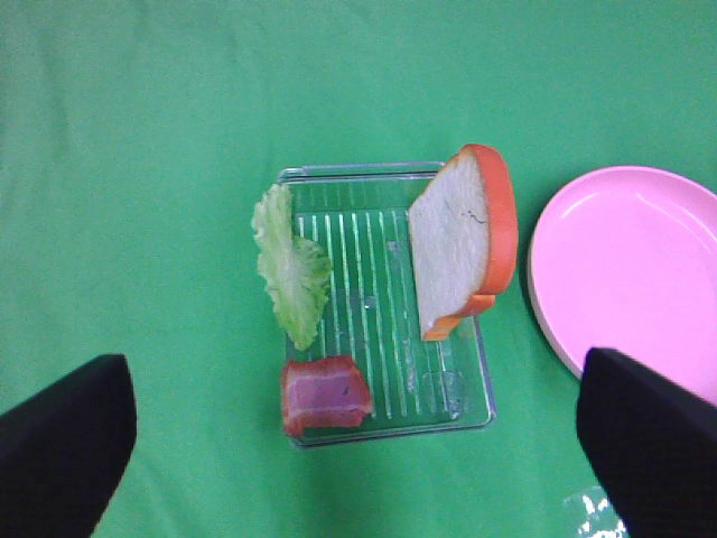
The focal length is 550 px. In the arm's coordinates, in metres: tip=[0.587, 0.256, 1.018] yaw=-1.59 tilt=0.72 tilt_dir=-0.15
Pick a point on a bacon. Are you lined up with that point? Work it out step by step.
Bacon: pixel (325, 391)
Where the gripper would land if it went straight down: (302, 426)
Offset right in the picture: about 0.017 m
Offset up in the picture: about 0.023 m
Picture right, in the arm's axes = (cos(yaw), sin(yaw)) = (cos(-1.59), sin(-1.59)) = (-0.019, -1.000)
Picture up, in the arm's axes = (-sin(yaw), cos(yaw)) = (1.000, -0.019)
Move = offset right * picture right + offset up * picture up = 0.017 * (-0.019, -1.000) + 0.023 * (1.000, -0.019) = (0.023, -0.017) m
Target = tip + move = (0.587, 0.256) + (0.023, -0.017) = (0.610, 0.239) m
Length of the move = sqrt(0.023^2 + (-0.017)^2) = 0.029 m
Lined up (within 0.02 m)? 0.029 >= 0.02, so no
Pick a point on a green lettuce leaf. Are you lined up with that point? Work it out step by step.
Green lettuce leaf: pixel (295, 266)
Where the gripper would land if it went straight down: (302, 426)
Offset right in the picture: about -0.010 m
Offset up in the picture: about 0.111 m
Picture right, in the arm's axes = (cos(yaw), sin(yaw)) = (cos(-1.59), sin(-1.59)) = (-0.019, -1.000)
Picture up, in the arm's axes = (-sin(yaw), cos(yaw)) = (1.000, -0.019)
Move = offset right * picture right + offset up * picture up = -0.010 * (-0.019, -1.000) + 0.111 * (1.000, -0.019) = (0.111, 0.008) m
Target = tip + move = (0.587, 0.256) + (0.111, 0.008) = (0.698, 0.264) m
Length of the move = sqrt(0.111^2 + 0.008^2) = 0.111 m
Lined up (within 0.02 m)? 0.111 >= 0.02, so no
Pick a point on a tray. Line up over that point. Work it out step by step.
Tray: pixel (427, 386)
Where the gripper would land if it went straight down: (302, 426)
Offset right in the picture: about 0.091 m
Offset up in the picture: about 0.030 m
Picture right, in the arm's axes = (cos(yaw), sin(yaw)) = (cos(-1.59), sin(-1.59)) = (-0.019, -1.000)
Picture up, in the arm's axes = (-sin(yaw), cos(yaw)) = (1.000, -0.019)
Move = offset right * picture right + offset up * picture up = 0.091 * (-0.019, -1.000) + 0.030 * (1.000, -0.019) = (0.028, -0.092) m
Target = tip + move = (0.587, 0.256) + (0.028, -0.092) = (0.615, 0.164) m
Length of the move = sqrt(0.028^2 + (-0.092)^2) = 0.096 m
Lined up before the move (within 0.02 m)? 0.096 >= 0.02, so no
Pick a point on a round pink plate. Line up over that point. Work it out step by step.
Round pink plate: pixel (623, 262)
Where the gripper would land if it went straight down: (302, 426)
Offset right in the picture: about 0.260 m
Offset up in the picture: about 0.132 m
Picture right, in the arm's axes = (cos(yaw), sin(yaw)) = (cos(-1.59), sin(-1.59)) = (-0.019, -1.000)
Picture up, in the arm's axes = (-sin(yaw), cos(yaw)) = (1.000, -0.019)
Move = offset right * picture right + offset up * picture up = 0.260 * (-0.019, -1.000) + 0.132 * (1.000, -0.019) = (0.127, -0.263) m
Target = tip + move = (0.587, 0.256) + (0.127, -0.263) = (0.714, -0.007) m
Length of the move = sqrt(0.127^2 + (-0.263)^2) = 0.292 m
Lined up before the move (within 0.02 m)? 0.292 >= 0.02, so no
